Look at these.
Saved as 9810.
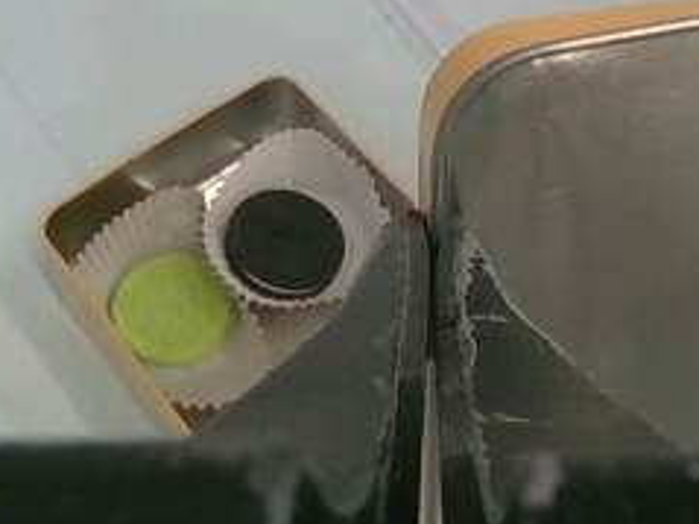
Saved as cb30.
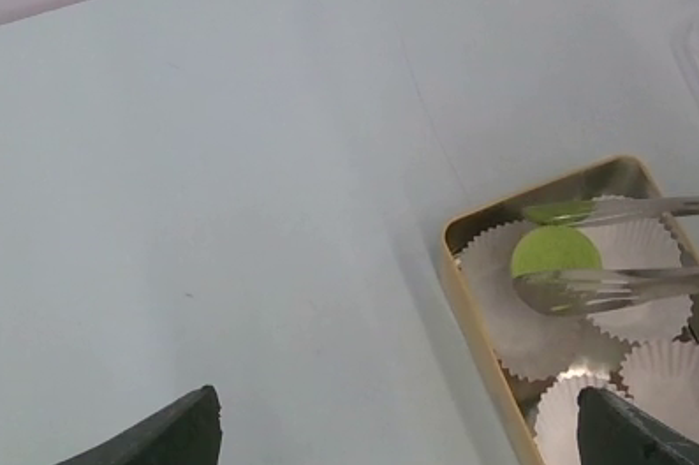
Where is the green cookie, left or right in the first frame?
left
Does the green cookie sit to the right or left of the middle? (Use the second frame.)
right
